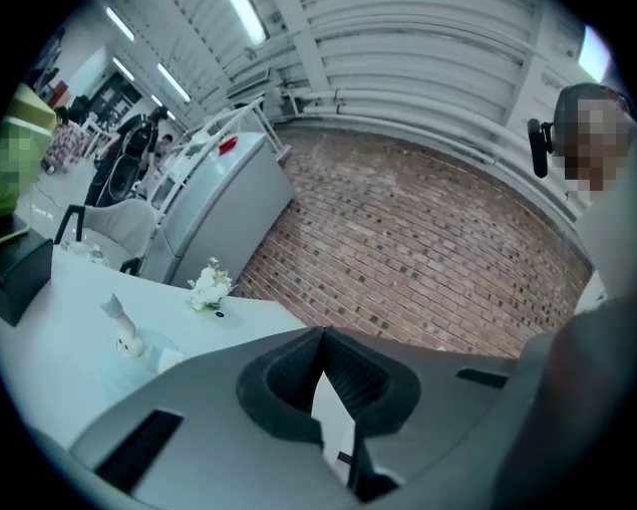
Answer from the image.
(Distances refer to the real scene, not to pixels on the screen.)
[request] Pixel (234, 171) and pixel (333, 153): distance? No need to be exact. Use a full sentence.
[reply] A straight line from pixel (234, 171) to pixel (333, 153) would be 104 centimeters long.
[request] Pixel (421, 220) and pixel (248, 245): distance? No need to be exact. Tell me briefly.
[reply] The estimated distance from pixel (248, 245) to pixel (421, 220) is 125 centimeters.
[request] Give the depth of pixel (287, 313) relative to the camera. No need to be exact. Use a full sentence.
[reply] Relative to the camera, pixel (287, 313) sits at a depth of 82 centimeters.
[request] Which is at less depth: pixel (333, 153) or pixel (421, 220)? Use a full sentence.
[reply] Of pixel (333, 153) and pixel (421, 220), nearest the camera position is pixel (421, 220).
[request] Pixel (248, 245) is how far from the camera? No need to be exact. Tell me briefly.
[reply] The distance between the lens and pixel (248, 245) is 106 centimeters.
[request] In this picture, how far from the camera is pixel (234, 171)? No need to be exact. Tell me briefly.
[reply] The camera is separated from pixel (234, 171) by 71 centimeters.
